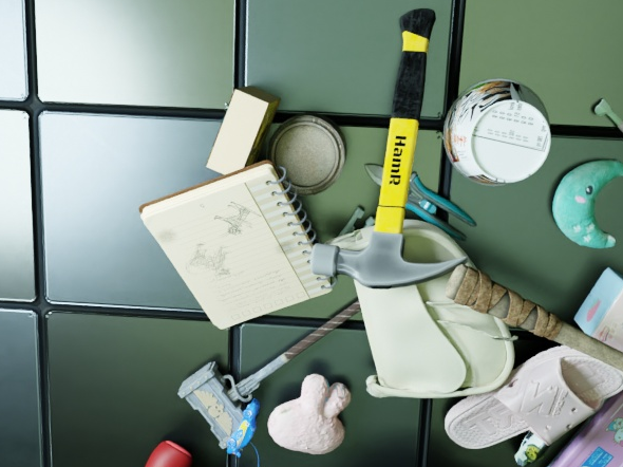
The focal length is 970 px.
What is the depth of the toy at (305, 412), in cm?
122.0
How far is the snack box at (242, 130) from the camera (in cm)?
109.8
